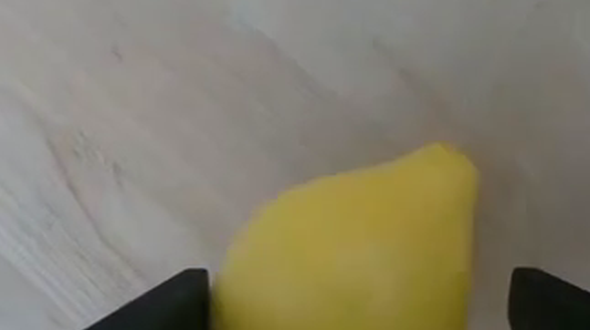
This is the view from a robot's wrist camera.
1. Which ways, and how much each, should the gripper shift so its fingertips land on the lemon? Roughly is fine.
left by 4 mm / up by 9 mm / back by 14 mm
